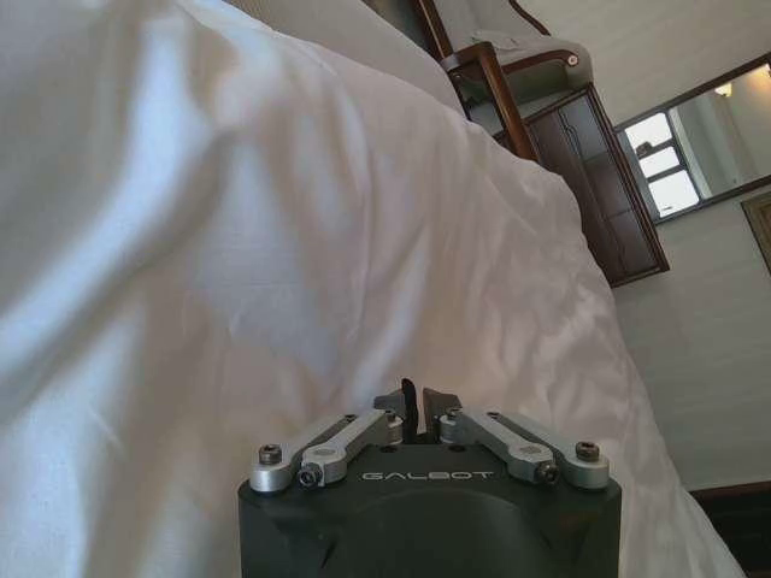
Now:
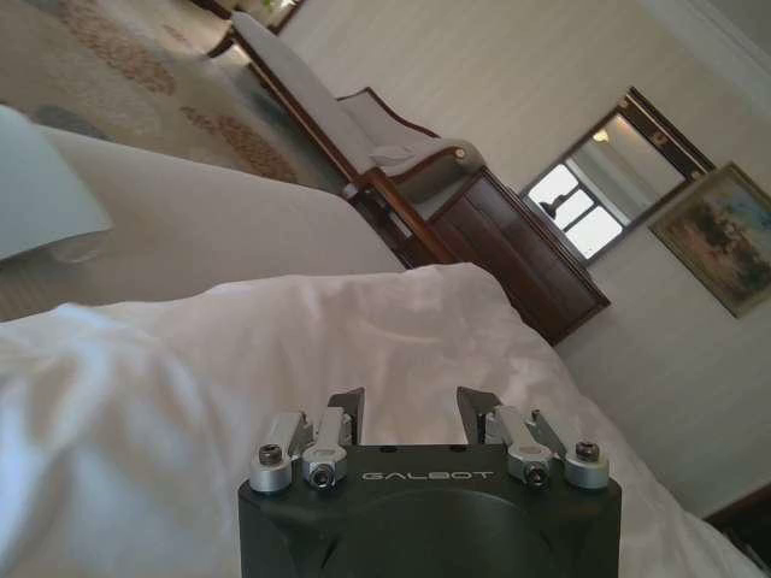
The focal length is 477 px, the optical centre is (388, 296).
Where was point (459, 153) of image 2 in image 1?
[571, 60]
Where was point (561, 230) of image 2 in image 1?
[645, 179]
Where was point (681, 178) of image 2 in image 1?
out of view
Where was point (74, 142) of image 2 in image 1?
out of view
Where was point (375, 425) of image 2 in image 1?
[485, 291]
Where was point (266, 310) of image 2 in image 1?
[423, 107]
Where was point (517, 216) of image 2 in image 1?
[606, 149]
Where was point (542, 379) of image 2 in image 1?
[604, 315]
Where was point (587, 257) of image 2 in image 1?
[661, 215]
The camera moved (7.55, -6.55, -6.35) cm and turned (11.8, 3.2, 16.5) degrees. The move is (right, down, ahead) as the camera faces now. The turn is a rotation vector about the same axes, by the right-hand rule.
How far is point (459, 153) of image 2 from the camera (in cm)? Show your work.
Match in image 1: (571, 60)
Lens distortion: small
Corrected for the turn = (571, 60) rotated by (-11.8, -3.2, -16.5) degrees = (474, 140)
Parallax in x = 474 − 459 = 15 px
Pixels from centre = 474 − 388 = 86 px
Depth = (focal length × move right − pixels from centre × move ahead) / parallax = (477 × 7.55 − 86 × (-6.35)) / 15 = (3601.35 − (-546.1)) / 15 = 4147.45 / 15 = 276.5 cm
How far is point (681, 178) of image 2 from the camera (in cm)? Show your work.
Match in image 1: out of view, so can't triangulate
Estimated depth ≈ 307.2 cm
